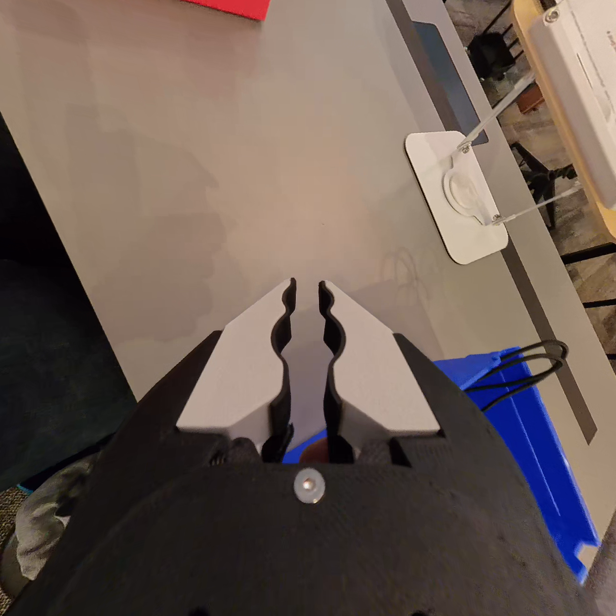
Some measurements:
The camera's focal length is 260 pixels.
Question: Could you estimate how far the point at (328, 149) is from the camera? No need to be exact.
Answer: 14 inches

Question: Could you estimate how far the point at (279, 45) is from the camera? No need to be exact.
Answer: 14 inches

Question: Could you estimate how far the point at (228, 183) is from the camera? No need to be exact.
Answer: 11 inches

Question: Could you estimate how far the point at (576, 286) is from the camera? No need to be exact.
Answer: 76 inches

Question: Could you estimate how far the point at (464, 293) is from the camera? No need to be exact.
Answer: 16 inches

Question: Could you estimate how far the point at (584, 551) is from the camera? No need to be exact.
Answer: 16 inches

